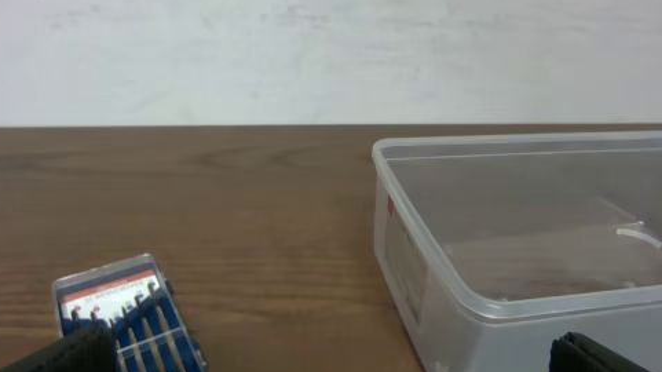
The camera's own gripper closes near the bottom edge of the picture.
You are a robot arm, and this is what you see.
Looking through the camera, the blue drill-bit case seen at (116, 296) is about 320 millimetres away.
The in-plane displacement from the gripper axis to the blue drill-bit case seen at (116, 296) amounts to 157 millimetres left and 134 millimetres down.
